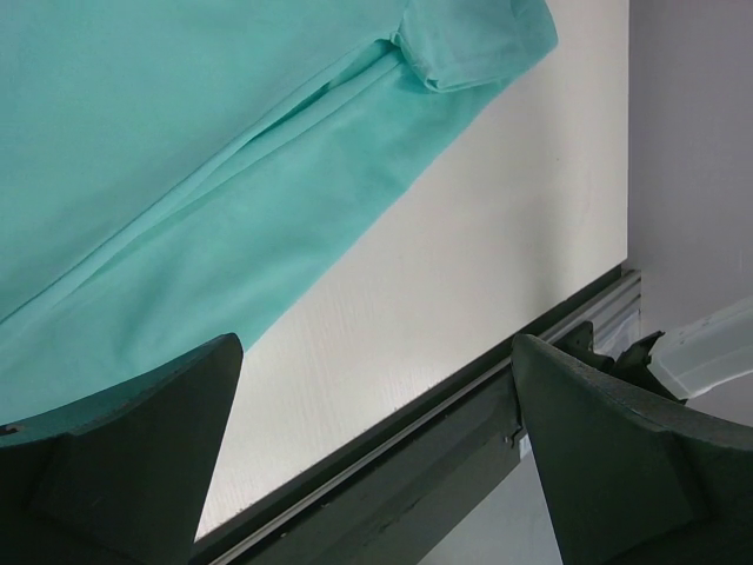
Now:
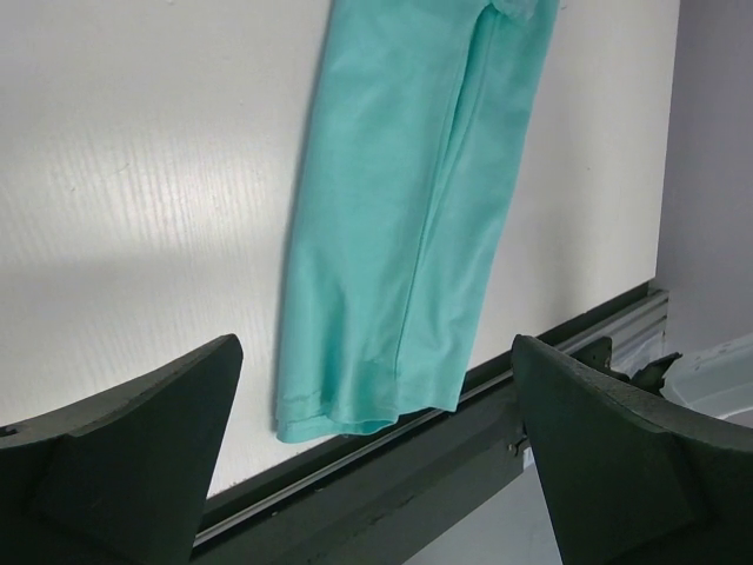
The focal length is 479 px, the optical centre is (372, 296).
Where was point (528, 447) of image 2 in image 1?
[524, 438]
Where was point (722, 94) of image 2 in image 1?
[675, 77]
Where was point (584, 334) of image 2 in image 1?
[566, 321]
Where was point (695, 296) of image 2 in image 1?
[667, 273]
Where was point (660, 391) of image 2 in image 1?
[648, 368]
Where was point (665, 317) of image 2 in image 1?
[639, 295]
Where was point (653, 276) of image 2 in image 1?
[625, 257]
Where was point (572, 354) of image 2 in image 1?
[560, 345]
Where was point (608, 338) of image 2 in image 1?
[589, 322]
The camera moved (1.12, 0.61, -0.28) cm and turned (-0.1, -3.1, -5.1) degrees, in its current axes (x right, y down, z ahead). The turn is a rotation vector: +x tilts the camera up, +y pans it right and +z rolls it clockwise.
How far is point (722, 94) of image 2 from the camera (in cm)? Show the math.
In image 1: (675, 77)
Lens distortion: too large to triangulate
Depth by eye ~ 65.5 cm
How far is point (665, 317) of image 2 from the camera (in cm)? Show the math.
In image 1: (639, 295)
Lens distortion: small
Without the rotation = (639, 295) rotated by (0.1, 3.1, 5.1) degrees = (673, 320)
Parallax in x = 673 - 665 = 8 px, too small to triangulate
Depth by eye ~ 79.6 cm
